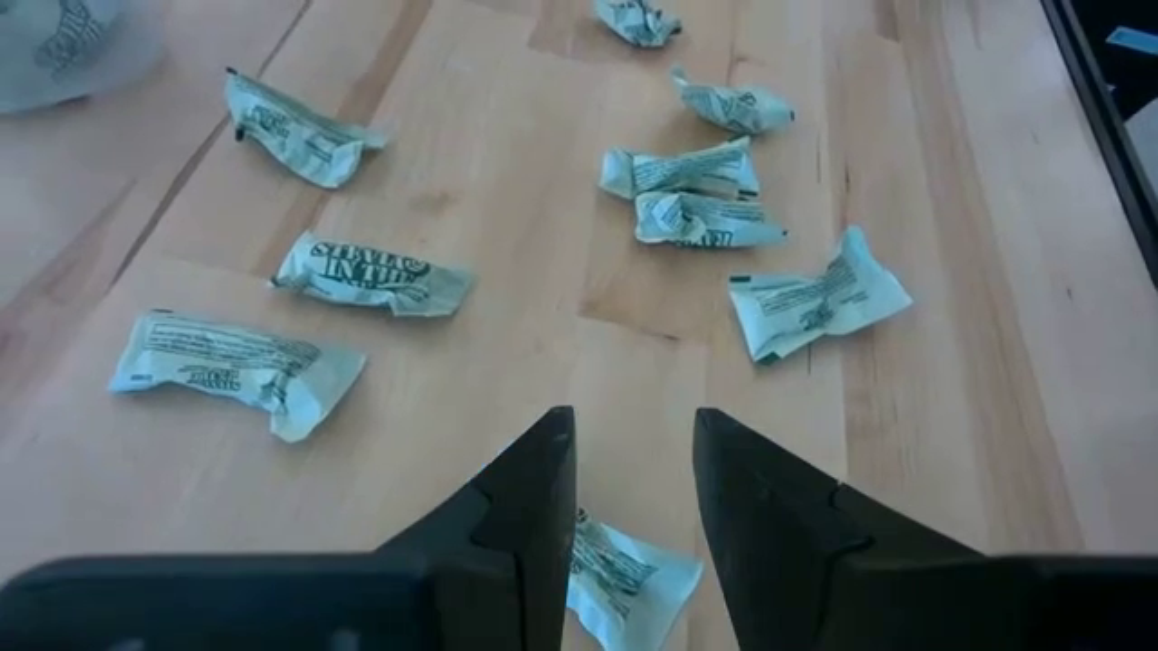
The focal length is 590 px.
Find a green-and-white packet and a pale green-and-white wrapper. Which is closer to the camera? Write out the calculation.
Green-and-white packet: at (319, 145), depth ≈ 19.0 cm
Pale green-and-white wrapper: at (286, 377), depth ≈ 15.2 cm
Depths: 15.2 < 19.0
Closer: pale green-and-white wrapper
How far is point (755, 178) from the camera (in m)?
0.209
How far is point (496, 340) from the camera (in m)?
0.176
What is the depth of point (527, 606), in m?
0.061
